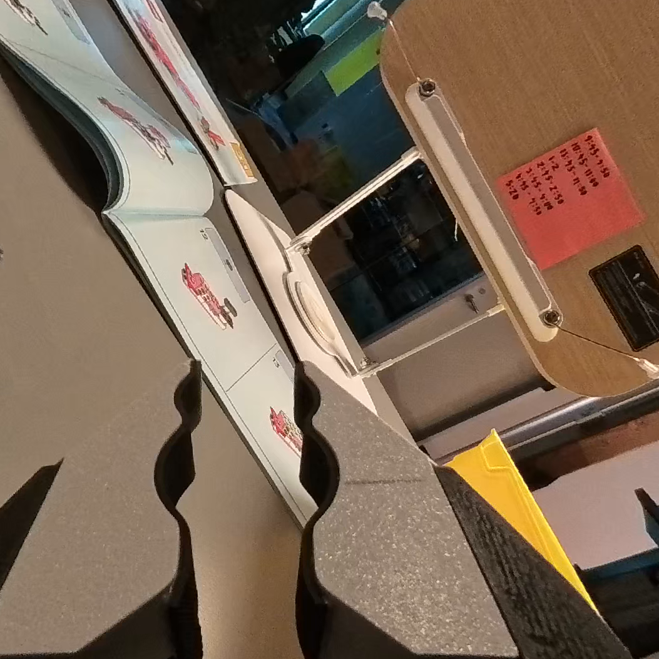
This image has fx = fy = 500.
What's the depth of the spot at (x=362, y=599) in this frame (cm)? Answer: Roughly 6.6 cm
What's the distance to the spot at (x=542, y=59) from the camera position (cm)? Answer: Roughly 44.4 cm
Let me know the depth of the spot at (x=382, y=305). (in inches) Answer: Roughly 176.1 in
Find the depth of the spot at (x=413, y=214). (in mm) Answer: Roughly 4443 mm
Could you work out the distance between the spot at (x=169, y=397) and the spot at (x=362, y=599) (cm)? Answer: Roughly 6.4 cm
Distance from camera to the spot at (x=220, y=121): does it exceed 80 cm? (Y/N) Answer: N
